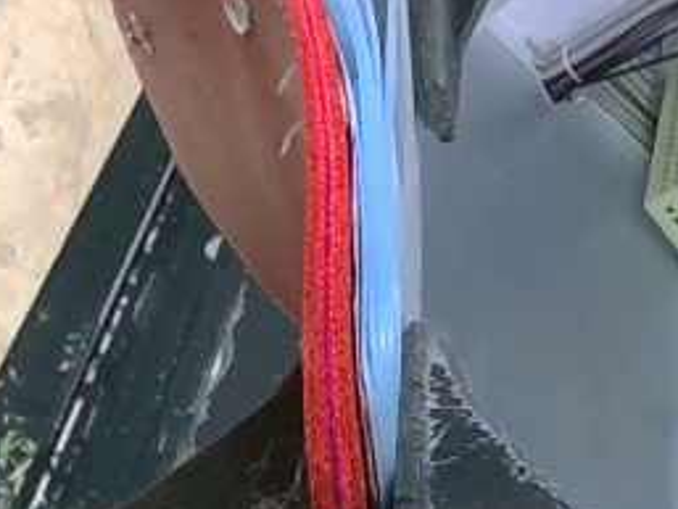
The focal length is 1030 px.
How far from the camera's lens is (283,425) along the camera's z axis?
104 mm

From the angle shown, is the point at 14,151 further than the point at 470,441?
Yes

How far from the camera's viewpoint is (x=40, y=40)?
0.582 meters

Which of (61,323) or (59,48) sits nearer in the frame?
(61,323)

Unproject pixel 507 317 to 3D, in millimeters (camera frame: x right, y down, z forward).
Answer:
(127, 46, 763)

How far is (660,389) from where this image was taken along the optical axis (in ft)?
2.866

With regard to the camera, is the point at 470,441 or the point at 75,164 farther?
the point at 75,164

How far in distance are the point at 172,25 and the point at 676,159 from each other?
90.2cm

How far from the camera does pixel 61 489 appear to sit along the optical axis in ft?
1.618

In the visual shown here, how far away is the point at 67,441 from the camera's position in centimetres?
50.4

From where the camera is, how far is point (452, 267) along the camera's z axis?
2.431 feet

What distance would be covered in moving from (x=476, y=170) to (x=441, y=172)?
44mm

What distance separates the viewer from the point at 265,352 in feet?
1.952

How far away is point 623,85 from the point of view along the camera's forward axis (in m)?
1.065

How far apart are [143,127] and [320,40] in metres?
0.512

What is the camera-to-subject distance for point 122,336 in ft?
1.790

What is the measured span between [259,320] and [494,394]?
20.3cm

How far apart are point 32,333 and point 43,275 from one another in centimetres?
3.0

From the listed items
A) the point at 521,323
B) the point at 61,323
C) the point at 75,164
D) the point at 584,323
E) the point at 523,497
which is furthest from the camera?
the point at 584,323

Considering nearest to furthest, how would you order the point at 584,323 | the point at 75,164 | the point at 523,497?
the point at 523,497 → the point at 75,164 → the point at 584,323

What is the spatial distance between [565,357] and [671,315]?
19.6cm

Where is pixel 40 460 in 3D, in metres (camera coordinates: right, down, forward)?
(-0.135, 0.093, 0.495)

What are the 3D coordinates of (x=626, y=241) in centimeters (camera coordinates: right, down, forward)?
(26.7, -1.2, 93.4)
